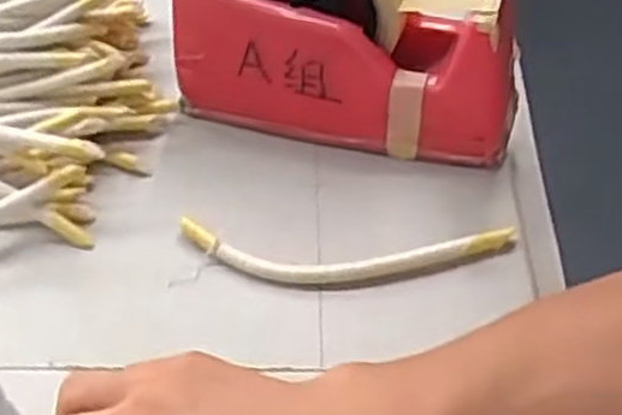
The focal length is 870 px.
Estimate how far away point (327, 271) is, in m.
0.45
